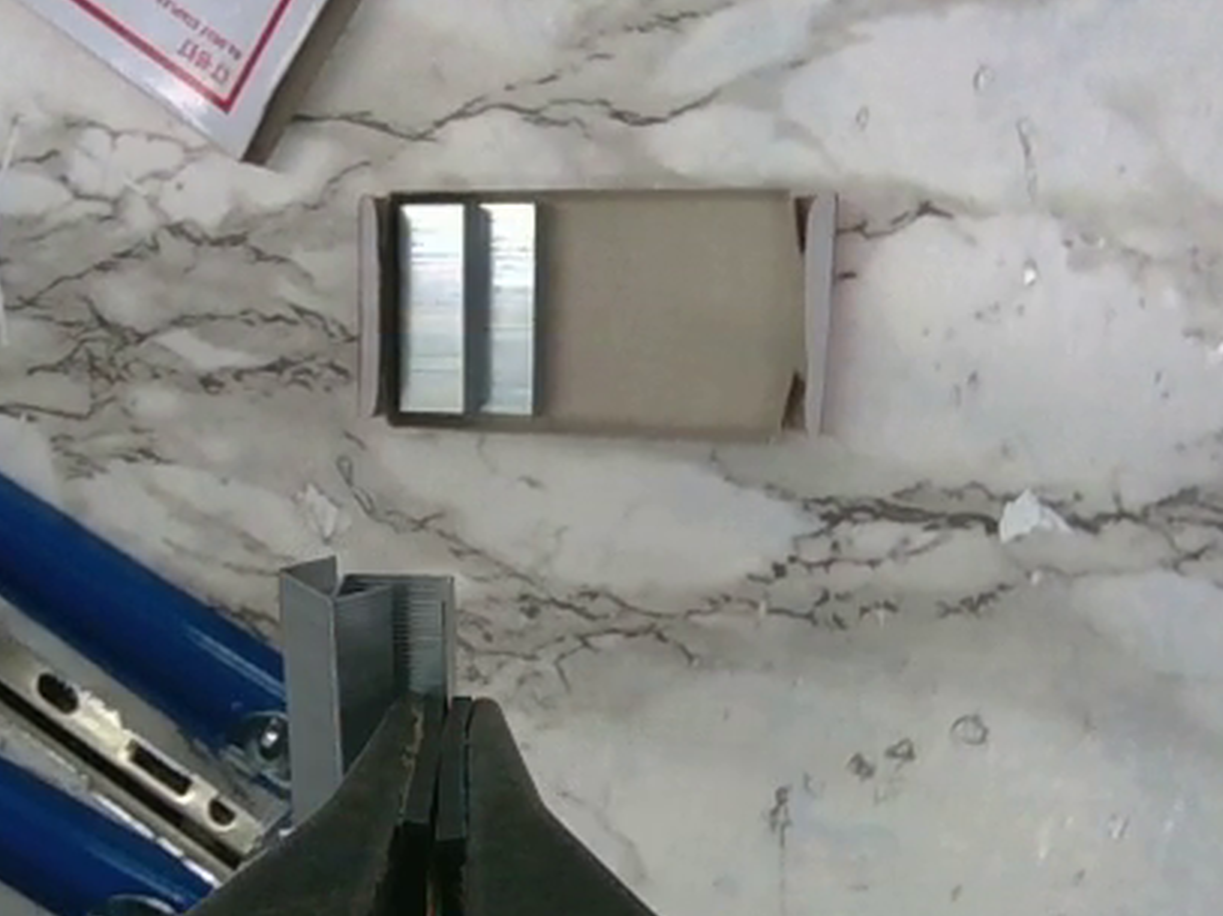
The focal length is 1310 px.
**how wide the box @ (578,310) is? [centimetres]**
4.0cm

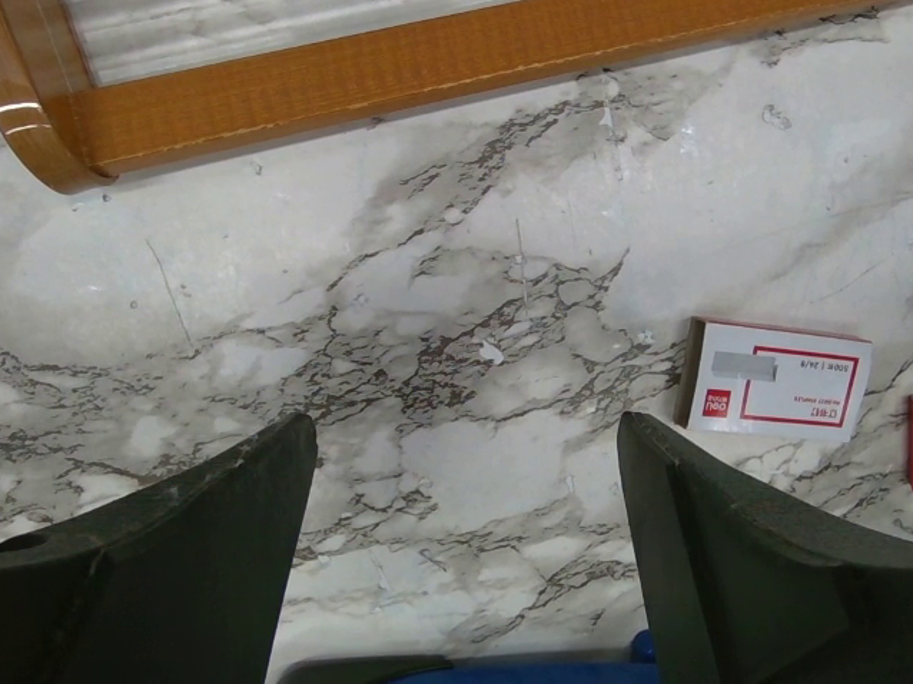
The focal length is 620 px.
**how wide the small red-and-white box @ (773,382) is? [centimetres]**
3.8cm

